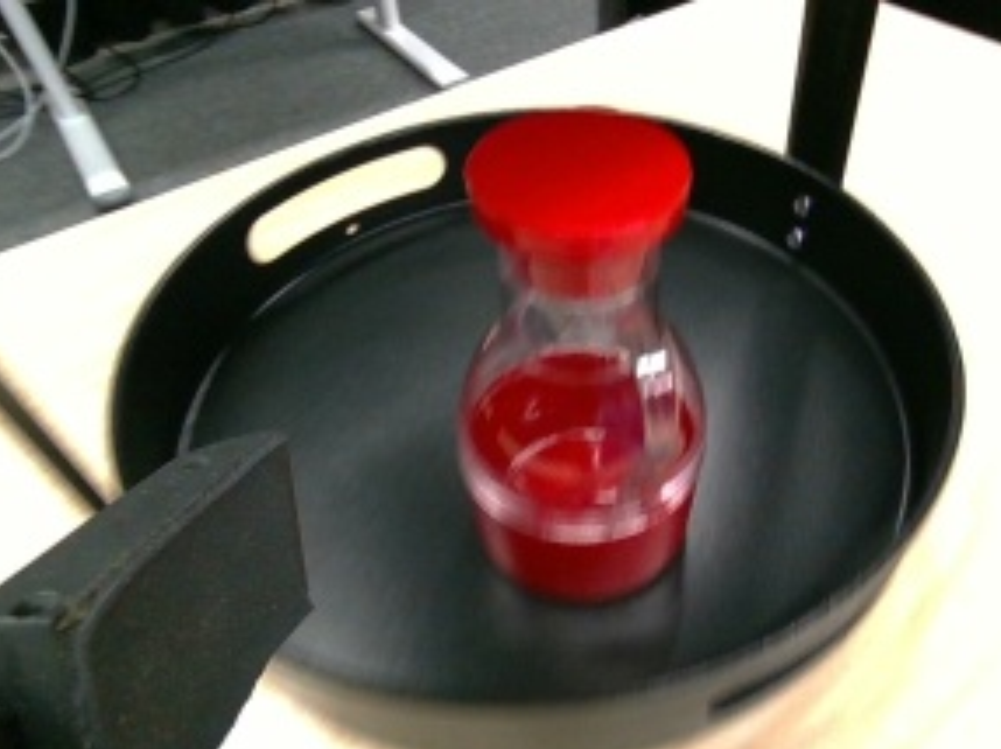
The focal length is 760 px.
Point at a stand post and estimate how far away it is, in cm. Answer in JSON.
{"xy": [827, 82], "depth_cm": 25.0}
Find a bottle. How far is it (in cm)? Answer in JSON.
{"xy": [586, 358], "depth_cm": 16.2}
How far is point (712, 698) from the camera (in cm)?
16.9
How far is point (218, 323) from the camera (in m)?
0.274
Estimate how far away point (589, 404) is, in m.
0.168
